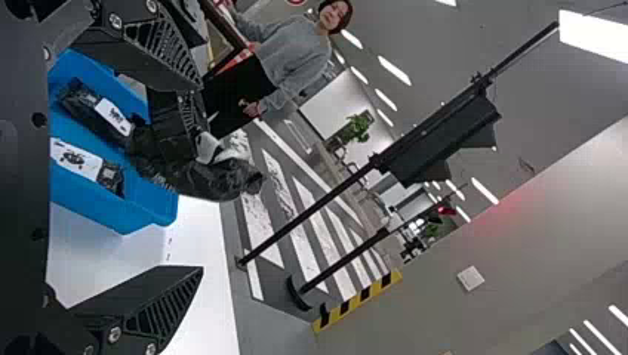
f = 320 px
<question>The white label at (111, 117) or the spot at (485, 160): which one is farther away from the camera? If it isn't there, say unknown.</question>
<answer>Probably the spot at (485, 160).</answer>
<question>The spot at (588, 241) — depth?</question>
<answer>The camera is 5.9 ft from the spot at (588, 241).</answer>
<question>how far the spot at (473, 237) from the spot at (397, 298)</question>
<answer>2.2 ft</answer>
